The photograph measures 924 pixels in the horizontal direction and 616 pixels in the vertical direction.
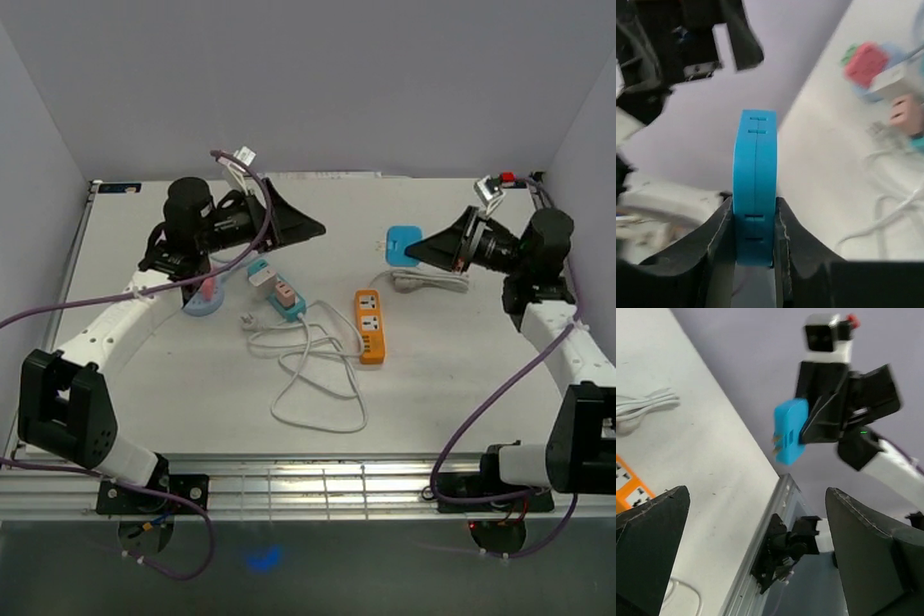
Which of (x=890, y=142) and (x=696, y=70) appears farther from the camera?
(x=890, y=142)

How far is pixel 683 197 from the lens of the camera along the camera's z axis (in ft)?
2.07

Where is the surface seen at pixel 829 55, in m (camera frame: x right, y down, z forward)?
(0.148, -0.245, 0.770)

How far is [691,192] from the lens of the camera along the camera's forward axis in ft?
2.12

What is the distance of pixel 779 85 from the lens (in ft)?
2.97

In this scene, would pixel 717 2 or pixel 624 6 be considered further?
pixel 717 2

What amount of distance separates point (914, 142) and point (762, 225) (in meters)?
0.33

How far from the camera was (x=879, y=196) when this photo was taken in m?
0.46

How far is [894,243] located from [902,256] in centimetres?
2.2

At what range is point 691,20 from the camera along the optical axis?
0.32 metres

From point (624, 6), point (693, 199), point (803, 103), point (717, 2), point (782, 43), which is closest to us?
point (624, 6)

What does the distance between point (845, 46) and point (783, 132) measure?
268 mm

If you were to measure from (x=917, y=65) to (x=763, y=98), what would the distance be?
1.623 feet

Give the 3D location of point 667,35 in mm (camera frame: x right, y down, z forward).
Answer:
(-103, -120, 312)

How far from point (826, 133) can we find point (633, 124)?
37.9 centimetres

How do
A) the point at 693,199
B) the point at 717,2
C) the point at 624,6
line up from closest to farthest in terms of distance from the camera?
the point at 624,6
the point at 717,2
the point at 693,199

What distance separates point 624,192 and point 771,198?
1.777 ft

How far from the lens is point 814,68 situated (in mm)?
819

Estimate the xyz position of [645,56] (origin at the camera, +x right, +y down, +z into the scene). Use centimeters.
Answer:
(-11.2, -8.7, 27.6)

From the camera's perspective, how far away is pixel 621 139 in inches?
18.58

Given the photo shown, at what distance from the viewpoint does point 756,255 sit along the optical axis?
124 millimetres

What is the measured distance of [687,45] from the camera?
12.86 inches

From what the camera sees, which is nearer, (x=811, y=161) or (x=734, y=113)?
(x=811, y=161)
